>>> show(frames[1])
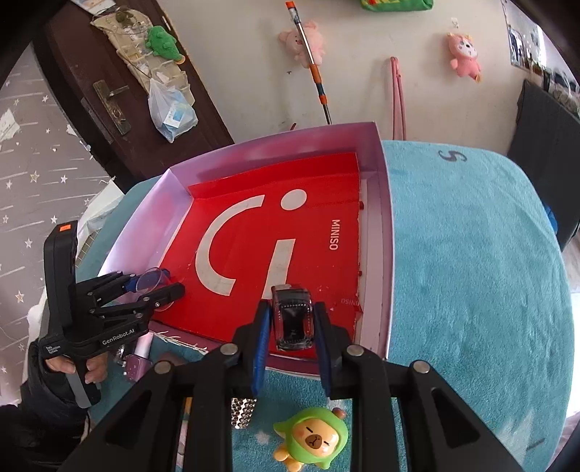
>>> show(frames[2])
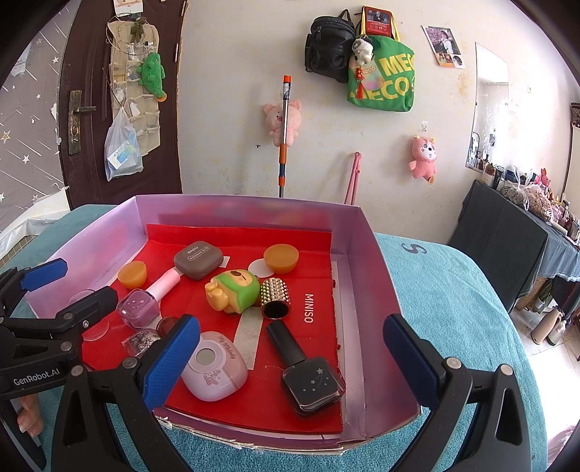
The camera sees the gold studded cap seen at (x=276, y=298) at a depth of 0.18 meters.
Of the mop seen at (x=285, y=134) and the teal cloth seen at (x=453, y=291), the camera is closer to the teal cloth.
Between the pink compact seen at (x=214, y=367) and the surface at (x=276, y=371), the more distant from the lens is the surface at (x=276, y=371).
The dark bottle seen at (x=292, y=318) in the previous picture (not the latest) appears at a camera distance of 0.12 meters.
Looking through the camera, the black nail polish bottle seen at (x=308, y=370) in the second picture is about 0.13 meters away.
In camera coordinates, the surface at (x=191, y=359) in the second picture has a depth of 0.12 meters.
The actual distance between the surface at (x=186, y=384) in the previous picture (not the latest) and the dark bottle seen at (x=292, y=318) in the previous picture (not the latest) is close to 0.07 meters.
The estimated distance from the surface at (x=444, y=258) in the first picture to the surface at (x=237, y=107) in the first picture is 1.36 meters.
